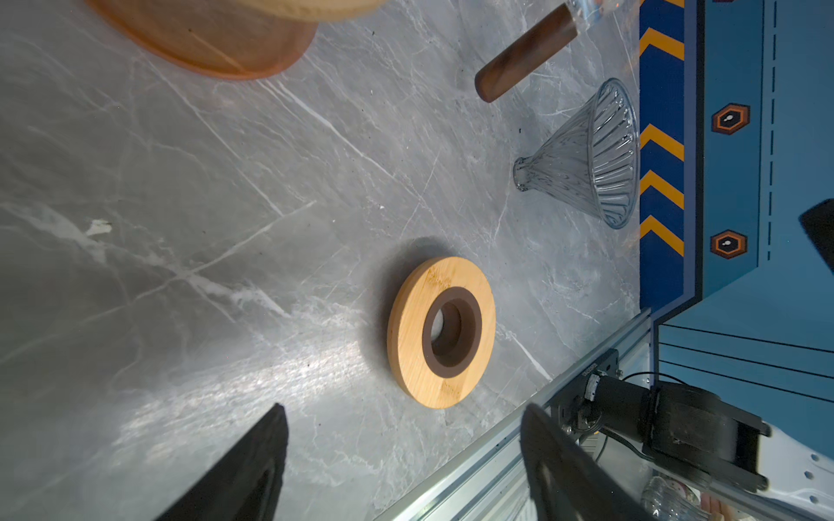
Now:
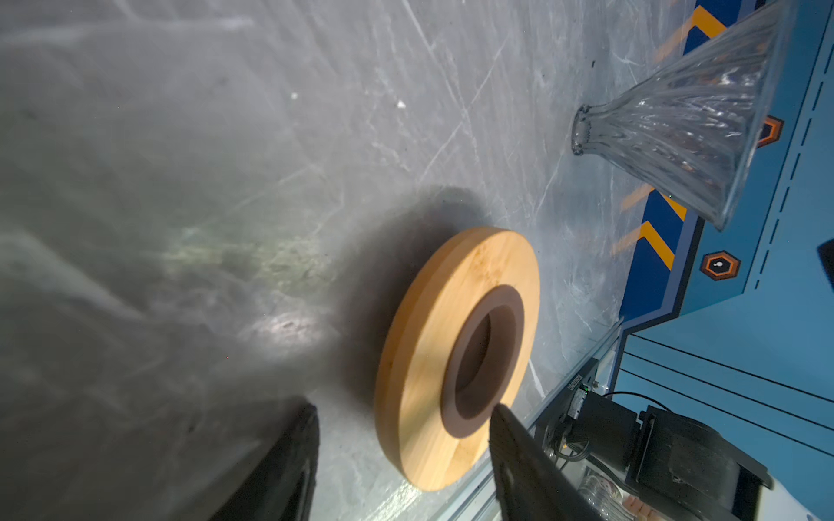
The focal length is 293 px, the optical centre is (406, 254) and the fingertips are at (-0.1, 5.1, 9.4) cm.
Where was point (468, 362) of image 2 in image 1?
[446, 336]
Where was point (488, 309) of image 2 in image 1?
[445, 301]
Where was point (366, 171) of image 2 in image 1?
[369, 242]
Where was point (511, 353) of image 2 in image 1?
[475, 329]
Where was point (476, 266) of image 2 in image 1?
[430, 278]
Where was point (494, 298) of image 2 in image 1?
[448, 294]
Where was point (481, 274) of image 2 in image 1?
[435, 282]
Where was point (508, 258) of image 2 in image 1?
[453, 271]
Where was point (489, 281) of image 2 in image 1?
[442, 286]
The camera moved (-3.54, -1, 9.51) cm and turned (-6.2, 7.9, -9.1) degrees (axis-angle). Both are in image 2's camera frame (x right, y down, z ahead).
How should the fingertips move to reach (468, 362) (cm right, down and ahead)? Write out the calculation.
Match in image 1: (446, 336)
Lens distortion: small
Corrected for the turn = (446, 336) rotated by (6.2, -7.9, 9.1) degrees = (394, 304)
Disparity in x = 394 - 468 = -74 px
Pixels from centre = 394 - 406 = -12 px
Depth = (focal length * move right - pixels from centre * move ahead) / disparity = (293 * (-3.54) - (-12) * 9.51) / (-74) = (-1037.22 - (-114.12)) / (-74) = -923.1 / (-74) = 12.5 cm
Right of the camera: about 2.6 cm
Down from the camera: about 4.3 cm
Offset = (right, down, depth) - fingertips = (2.6, 4.3, 12.5) - (-0.1, 5.1, 9.4) = (2.7, -0.8, 3.1) cm
Between the fingers? no
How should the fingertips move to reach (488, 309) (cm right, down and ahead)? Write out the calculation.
Match in image 1: (445, 301)
Lens distortion: small
Corrected for the turn = (445, 301) rotated by (6.2, -7.9, 9.1) degrees = (399, 271)
Disparity in x = 399 - 488 = -89 px
Pixels from centre = 399 - 406 = -7 px
Depth = (focal length * move right - pixels from centre * move ahead) / disparity = (293 * (-3.54) - (-7) * 9.51) / (-89) = (-1037.22 - (-66.57)) / (-89) = -970.65 / (-89) = 10.9 cm
Right of the camera: about 3.0 cm
Down from the camera: about 1.9 cm
Offset = (right, down, depth) - fingertips = (3.0, 1.9, 10.9) - (-0.1, 5.1, 9.4) = (3.1, -3.2, 1.5) cm
Between the fingers? no
